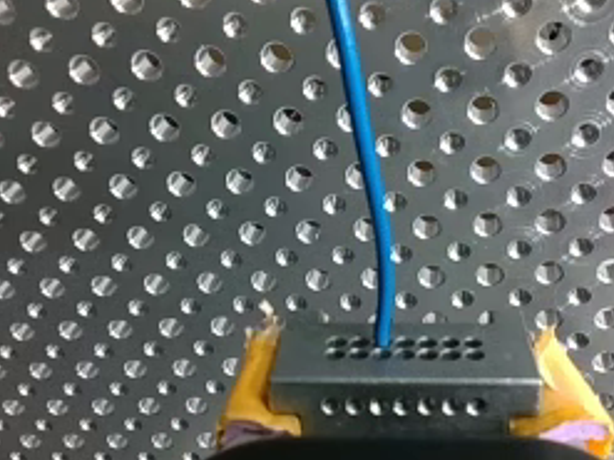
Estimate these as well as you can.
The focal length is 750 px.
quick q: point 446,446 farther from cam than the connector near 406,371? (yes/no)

No.

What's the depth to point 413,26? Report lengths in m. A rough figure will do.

0.21 meters.

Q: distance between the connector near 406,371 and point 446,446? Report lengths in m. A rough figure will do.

0.03 meters.

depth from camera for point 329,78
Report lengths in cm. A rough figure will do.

23 centimeters.

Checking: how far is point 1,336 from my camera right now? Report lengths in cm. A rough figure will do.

31 centimeters.

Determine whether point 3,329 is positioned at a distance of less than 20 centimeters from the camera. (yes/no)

No.

